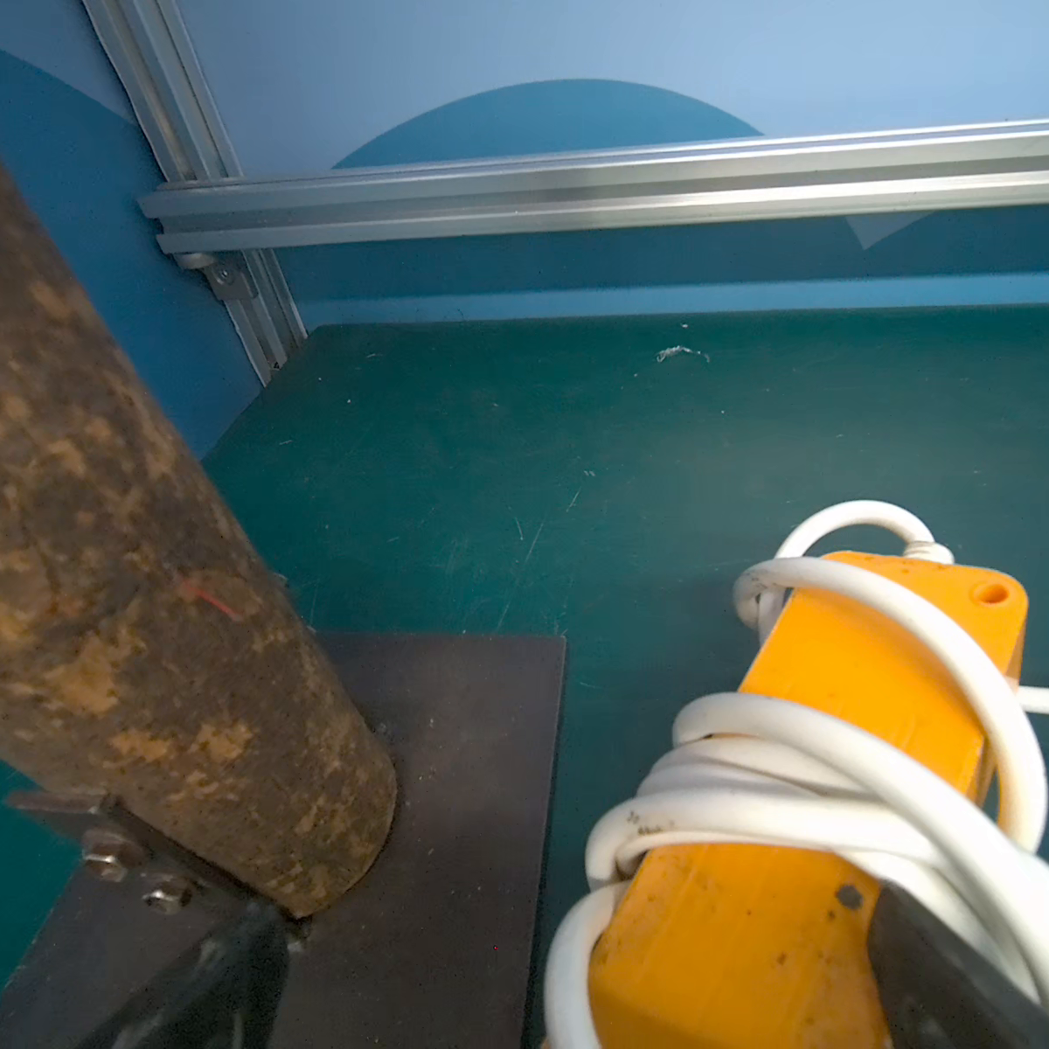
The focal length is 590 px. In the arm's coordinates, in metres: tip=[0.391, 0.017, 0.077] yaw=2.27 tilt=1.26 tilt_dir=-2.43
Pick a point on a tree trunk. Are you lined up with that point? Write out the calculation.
Tree trunk: at (15, 453)
Spot straight below the gripper: (571, 898)
Gap right in the picture ≈ -0.067 m
Gap up in the picture ≈ 0.032 m
Picture right, in the arm's axes = (cos(yaw), sin(yaw)) = (cos(2.27), sin(2.27)) = (-0.644, 0.765)
Picture up, in the arm's axes = (-sin(yaw), cos(yaw)) = (-0.765, -0.644)
Move = gap right × picture right + gap up × picture up = -0.067 × (-0.644, 0.765) + 0.032 × (-0.765, -0.644) = (0.019, -0.072) m
New position = tip + move = (0.391, 0.017) + (0.019, -0.072) = (0.410, -0.055) m
Distance to move = √(0.019² + (-0.072)²) = 0.074 m
Lined up (within 0.02 m)? 0.074 ≥ 0.02, so no
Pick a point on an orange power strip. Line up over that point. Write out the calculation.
Orange power strip: at (861, 691)
Spot straight below the gripper: (571, 898)
Gap right in the picture ≈ 0.056 m
Gap up in the picture ≈ 0.030 m
Picture right, in the arm's axes = (cos(yaw), sin(yaw)) = (cos(2.27), sin(2.27)) = (-0.644, 0.765)
Picture up, in the arm's axes = (-sin(yaw), cos(yaw)) = (-0.765, -0.644)
Move = gap right × picture right + gap up × picture up = 0.056 × (-0.644, 0.765) + 0.030 × (-0.765, -0.644) = (-0.059, 0.024) m
New position = tip + move = (0.391, 0.017) + (-0.059, 0.024) = (0.332, 0.041) m
Distance to move = √((-0.059)² + 0.024²) = 0.064 m
Lined up before the move (within 0.02 m)? 0.064 ≥ 0.02, so no
